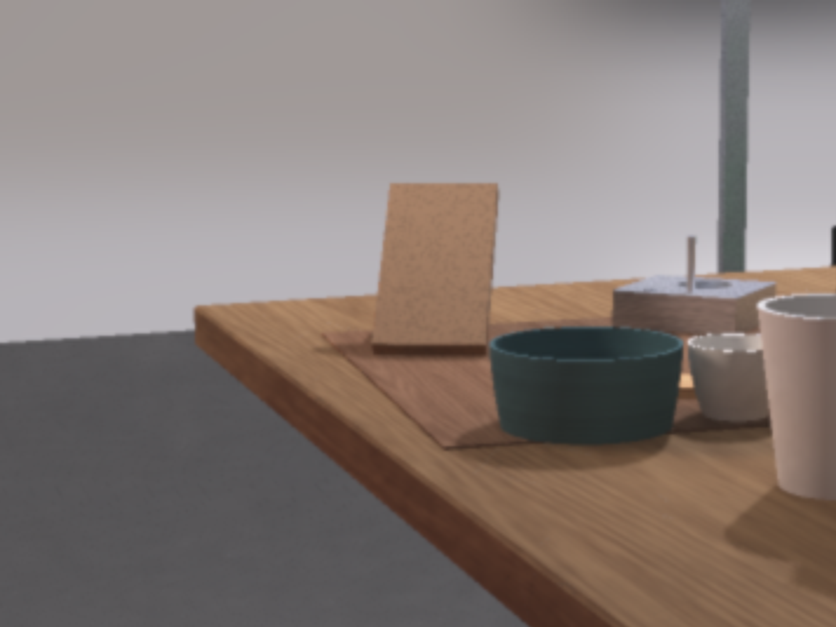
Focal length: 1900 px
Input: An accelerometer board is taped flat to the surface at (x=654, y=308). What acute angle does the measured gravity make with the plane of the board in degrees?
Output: around 0 deg
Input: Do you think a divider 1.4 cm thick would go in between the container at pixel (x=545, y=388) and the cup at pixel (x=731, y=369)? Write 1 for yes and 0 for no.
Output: 0
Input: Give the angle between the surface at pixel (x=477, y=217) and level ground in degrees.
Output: around 44 deg
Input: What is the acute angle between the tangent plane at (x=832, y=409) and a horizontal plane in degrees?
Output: around 82 deg
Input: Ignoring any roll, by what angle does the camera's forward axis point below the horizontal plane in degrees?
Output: around 9 deg
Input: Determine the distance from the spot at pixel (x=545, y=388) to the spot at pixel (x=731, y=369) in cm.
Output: around 9.6 cm
